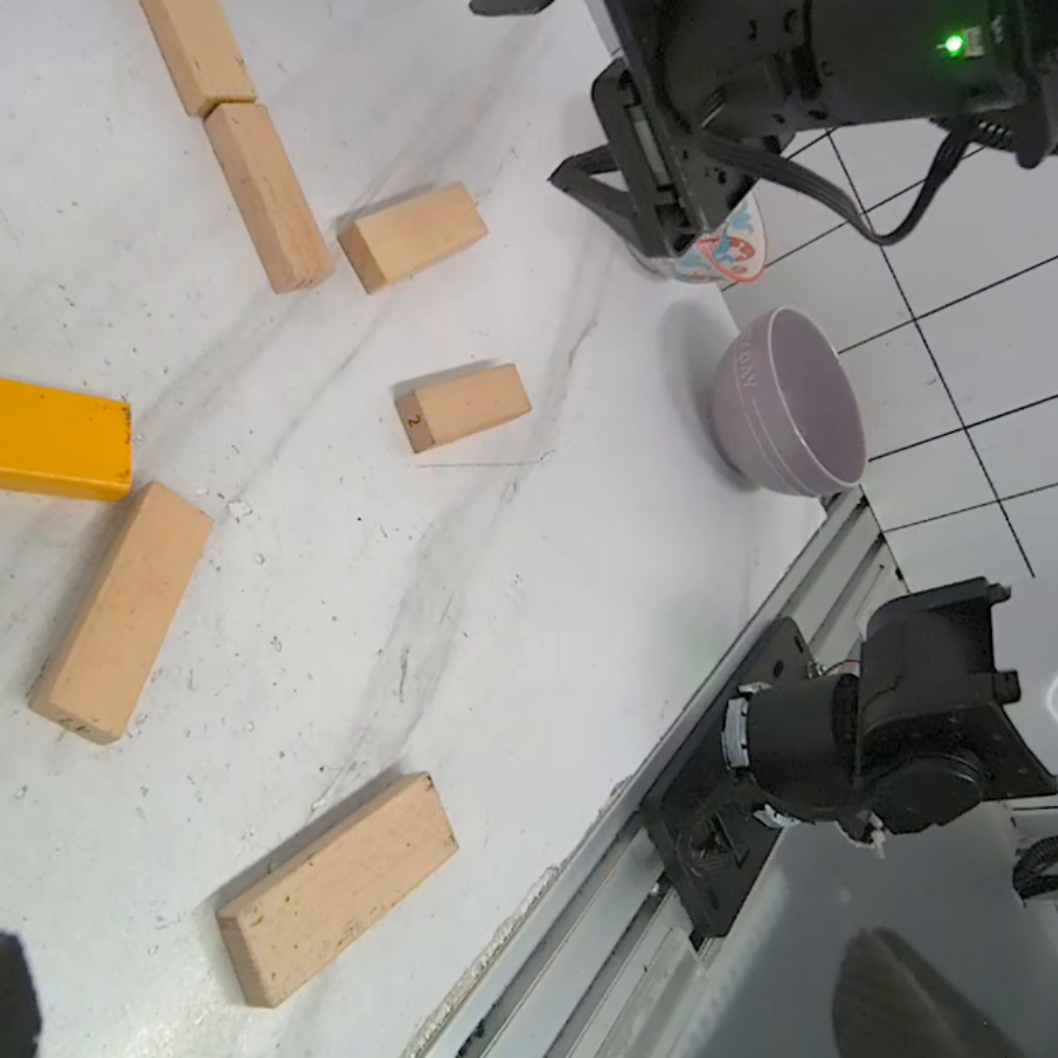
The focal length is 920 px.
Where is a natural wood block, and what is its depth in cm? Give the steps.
Location: (334, 887)
Endpoints: (234, 967), (444, 811)
Apparent size = sqrt((444 - 234)**2 + (967 - 811)**2) = 262 px
Real size ~ 9.0 cm
Depth = focal length * real size / apparent size = 920 * 9.0 / 262 = 31.6 cm
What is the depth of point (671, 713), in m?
0.477
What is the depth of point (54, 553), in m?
0.288
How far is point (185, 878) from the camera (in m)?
0.284
